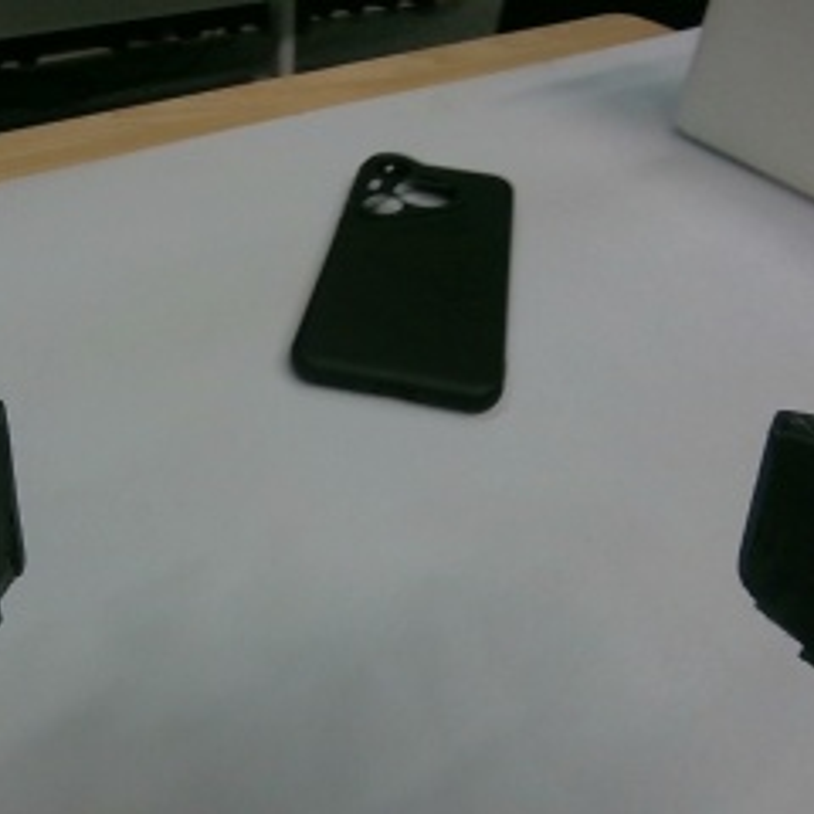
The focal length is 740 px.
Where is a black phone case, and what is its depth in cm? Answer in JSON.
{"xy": [405, 320], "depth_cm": 27.9}
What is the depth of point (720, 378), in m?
0.279
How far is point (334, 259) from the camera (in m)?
0.306
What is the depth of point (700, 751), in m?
0.181
